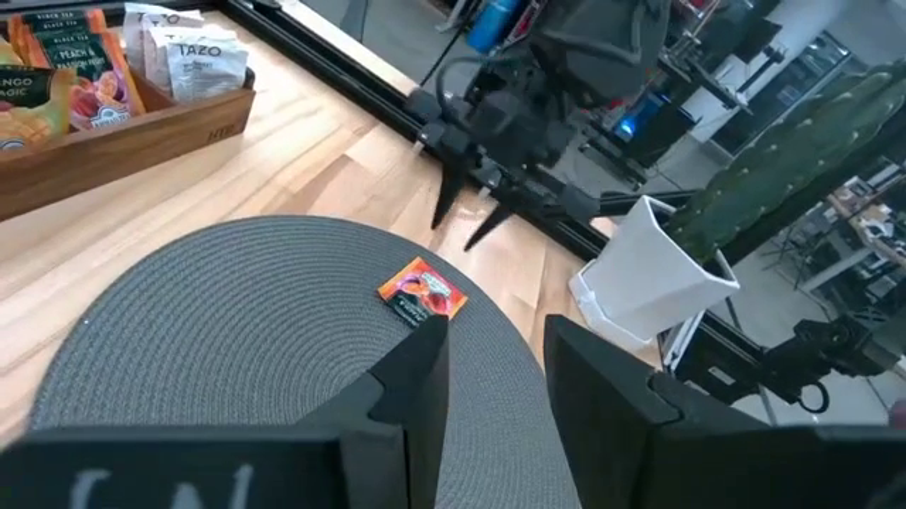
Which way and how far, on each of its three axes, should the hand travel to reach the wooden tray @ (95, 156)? 25.9 centimeters to the left; 1.5 centimeters up; 21.9 centimeters forward.
